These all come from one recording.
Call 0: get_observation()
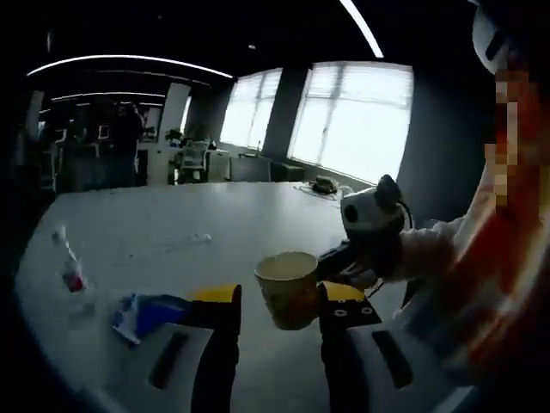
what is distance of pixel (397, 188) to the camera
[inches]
7.2
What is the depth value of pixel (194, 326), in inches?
2.3
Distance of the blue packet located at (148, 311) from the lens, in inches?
8.5
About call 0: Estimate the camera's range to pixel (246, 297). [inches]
14.1
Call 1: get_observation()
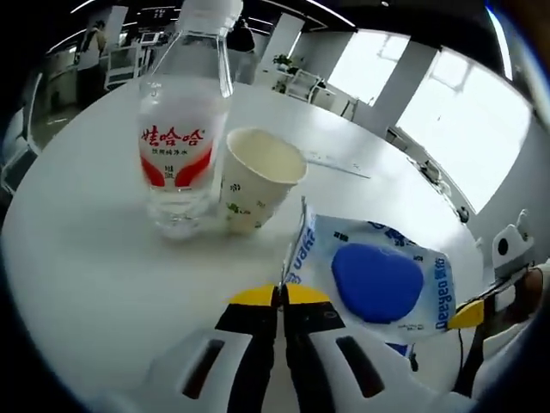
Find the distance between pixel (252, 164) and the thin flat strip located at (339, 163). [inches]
10.7
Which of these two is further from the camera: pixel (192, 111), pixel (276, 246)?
pixel (276, 246)
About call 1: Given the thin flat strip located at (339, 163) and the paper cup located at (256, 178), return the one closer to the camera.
paper cup
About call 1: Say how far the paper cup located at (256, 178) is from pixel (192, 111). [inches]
2.3
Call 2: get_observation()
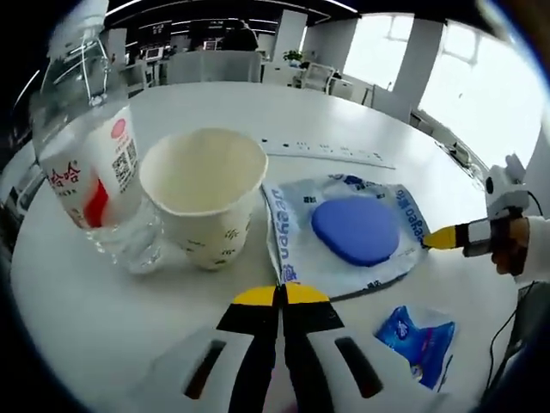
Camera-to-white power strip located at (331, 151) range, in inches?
11.4
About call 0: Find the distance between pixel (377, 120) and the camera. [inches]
75.3
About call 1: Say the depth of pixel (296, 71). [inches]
95.8
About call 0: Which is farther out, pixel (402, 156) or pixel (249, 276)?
pixel (402, 156)
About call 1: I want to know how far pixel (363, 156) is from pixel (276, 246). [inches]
18.6
